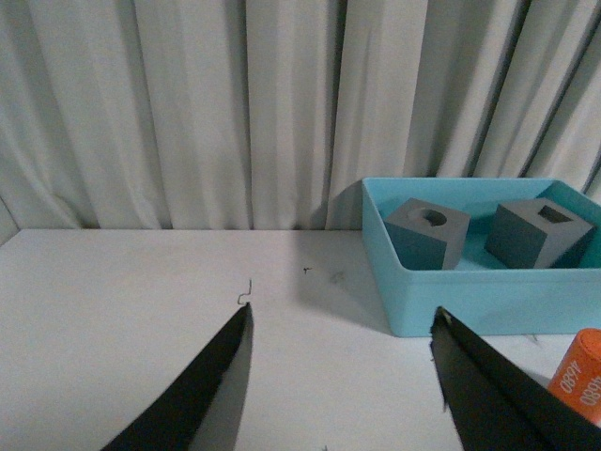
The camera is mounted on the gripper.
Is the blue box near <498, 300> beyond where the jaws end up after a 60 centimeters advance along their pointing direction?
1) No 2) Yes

1

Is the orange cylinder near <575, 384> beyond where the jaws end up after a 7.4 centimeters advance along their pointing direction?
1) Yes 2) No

1

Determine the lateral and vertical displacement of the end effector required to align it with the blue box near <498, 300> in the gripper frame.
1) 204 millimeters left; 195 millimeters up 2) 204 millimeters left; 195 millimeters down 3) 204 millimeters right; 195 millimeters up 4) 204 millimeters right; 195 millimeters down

4

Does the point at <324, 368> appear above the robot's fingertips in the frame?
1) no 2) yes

1

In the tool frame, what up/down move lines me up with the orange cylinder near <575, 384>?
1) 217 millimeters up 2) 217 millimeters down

2

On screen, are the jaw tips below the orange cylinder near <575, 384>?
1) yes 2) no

2

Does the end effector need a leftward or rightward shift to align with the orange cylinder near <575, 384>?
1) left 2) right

2

